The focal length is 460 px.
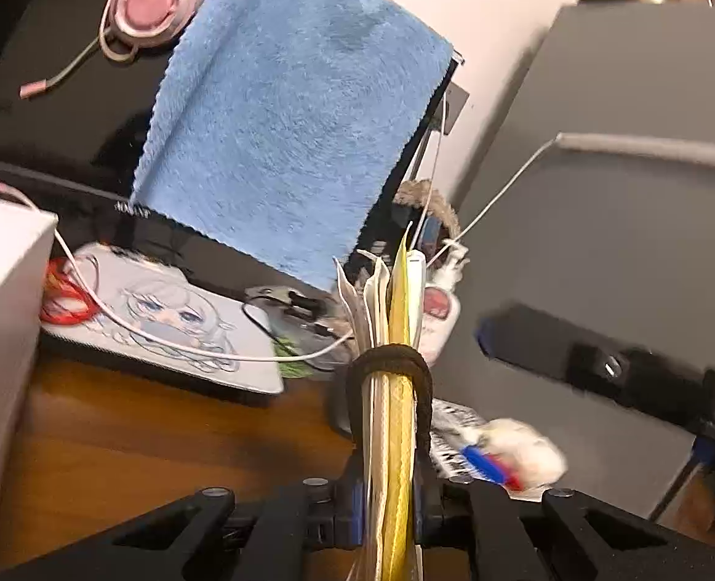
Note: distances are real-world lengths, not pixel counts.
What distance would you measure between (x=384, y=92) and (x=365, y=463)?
50.0 cm

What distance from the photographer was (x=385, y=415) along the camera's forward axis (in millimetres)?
124

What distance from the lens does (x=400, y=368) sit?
0.132m

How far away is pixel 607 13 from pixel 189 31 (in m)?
0.569

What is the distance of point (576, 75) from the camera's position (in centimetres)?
55.0

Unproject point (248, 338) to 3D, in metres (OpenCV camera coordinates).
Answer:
(-0.103, 0.044, 0.424)

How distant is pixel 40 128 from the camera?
373mm

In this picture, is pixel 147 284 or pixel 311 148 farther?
pixel 311 148

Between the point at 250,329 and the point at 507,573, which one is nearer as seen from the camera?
the point at 507,573

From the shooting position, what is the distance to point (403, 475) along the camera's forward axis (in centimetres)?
11.1

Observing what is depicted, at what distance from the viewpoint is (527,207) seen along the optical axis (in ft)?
1.865

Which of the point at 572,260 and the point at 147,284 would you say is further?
the point at 572,260

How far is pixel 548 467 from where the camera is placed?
37.3 centimetres

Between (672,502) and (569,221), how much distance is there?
0.335 metres

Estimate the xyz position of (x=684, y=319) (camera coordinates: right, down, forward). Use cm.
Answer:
(30.5, 1.7, 35.2)

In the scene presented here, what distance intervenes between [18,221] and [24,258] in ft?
0.202

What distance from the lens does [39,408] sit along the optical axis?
24.1 cm
